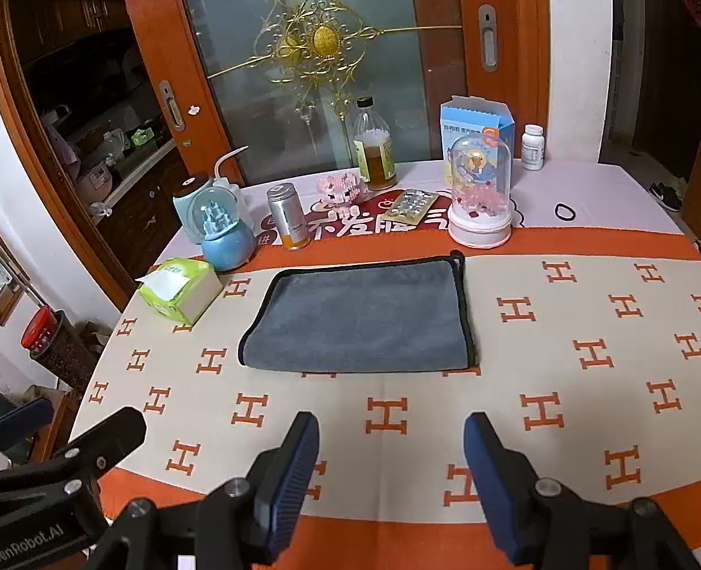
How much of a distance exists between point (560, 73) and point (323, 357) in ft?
2.534

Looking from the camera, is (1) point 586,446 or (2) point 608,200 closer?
(1) point 586,446

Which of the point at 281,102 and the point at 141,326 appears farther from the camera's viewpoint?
the point at 281,102

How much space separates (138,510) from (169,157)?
2065mm

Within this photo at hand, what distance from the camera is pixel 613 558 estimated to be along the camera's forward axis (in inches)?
1.95

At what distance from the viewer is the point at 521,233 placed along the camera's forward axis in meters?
0.531

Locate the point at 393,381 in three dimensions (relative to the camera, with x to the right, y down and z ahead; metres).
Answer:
(0.049, 0.111, 0.392)

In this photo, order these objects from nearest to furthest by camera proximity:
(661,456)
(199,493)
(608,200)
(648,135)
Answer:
(661,456)
(199,493)
(608,200)
(648,135)

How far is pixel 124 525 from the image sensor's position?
0.201ft

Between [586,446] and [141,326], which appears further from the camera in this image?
[141,326]

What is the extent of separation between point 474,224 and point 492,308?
0.467ft

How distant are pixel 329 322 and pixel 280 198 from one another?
236 millimetres

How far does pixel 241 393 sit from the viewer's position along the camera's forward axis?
0.426 m

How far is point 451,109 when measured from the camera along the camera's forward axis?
0.559 metres

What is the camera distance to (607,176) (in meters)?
0.636

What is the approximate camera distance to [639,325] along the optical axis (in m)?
0.355

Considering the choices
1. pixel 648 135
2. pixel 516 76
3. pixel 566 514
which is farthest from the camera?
pixel 648 135

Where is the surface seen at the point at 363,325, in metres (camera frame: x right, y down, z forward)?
(0.017, 0.051, 0.446)

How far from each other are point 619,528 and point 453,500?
0.882ft

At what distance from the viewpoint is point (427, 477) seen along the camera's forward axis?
0.989 ft

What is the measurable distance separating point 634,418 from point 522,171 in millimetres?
584

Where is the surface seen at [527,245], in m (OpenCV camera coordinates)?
(0.281, -0.070, 0.508)

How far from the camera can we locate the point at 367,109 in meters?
0.613
